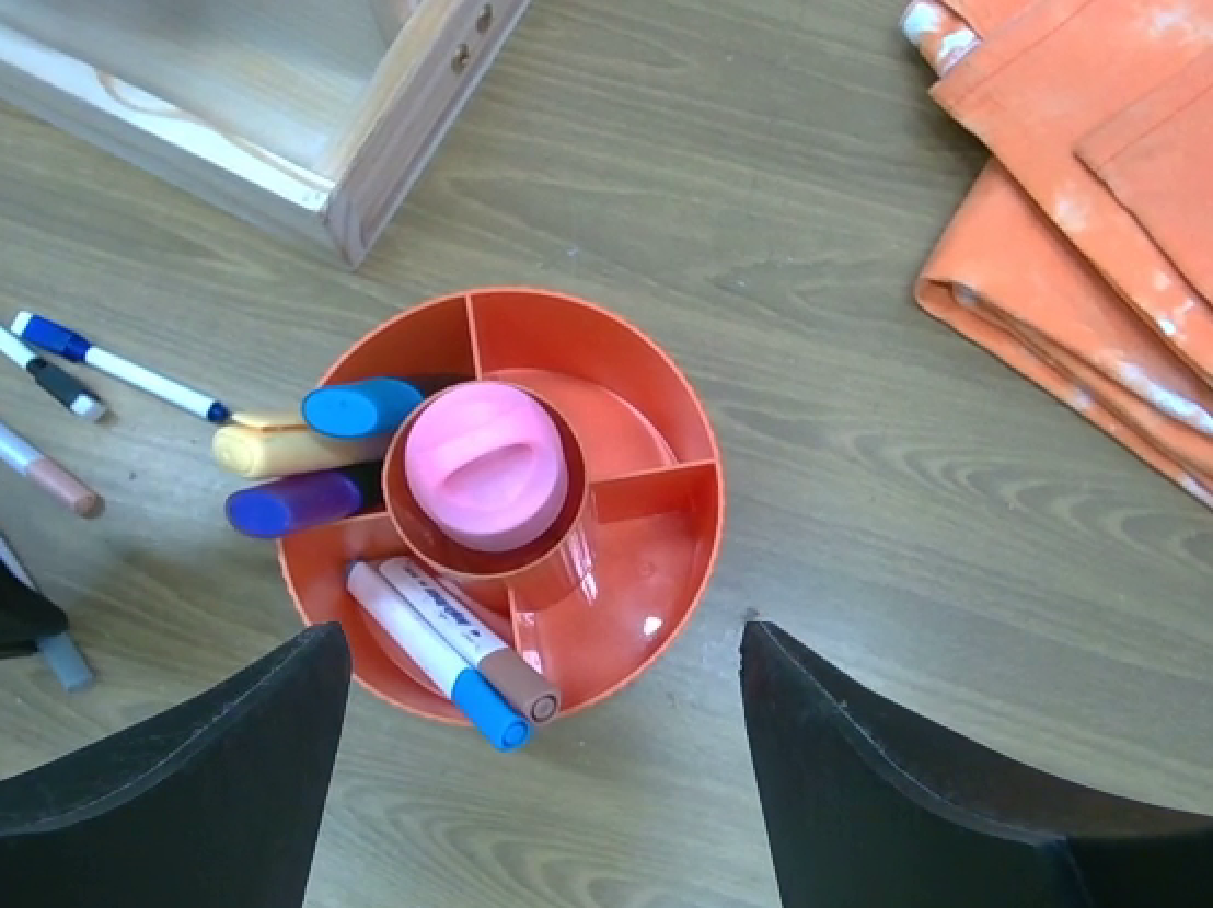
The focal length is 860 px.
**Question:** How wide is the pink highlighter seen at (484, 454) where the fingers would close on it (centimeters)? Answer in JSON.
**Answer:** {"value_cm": 5}

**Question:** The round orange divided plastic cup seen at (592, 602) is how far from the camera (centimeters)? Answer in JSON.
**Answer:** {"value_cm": 34}

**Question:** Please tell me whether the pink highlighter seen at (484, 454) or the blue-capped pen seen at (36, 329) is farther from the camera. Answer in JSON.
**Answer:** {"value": "blue-capped pen"}

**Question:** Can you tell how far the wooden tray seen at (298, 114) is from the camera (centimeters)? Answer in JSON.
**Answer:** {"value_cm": 42}

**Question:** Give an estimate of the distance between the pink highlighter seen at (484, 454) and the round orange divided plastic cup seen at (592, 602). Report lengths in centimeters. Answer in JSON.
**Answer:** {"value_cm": 14}

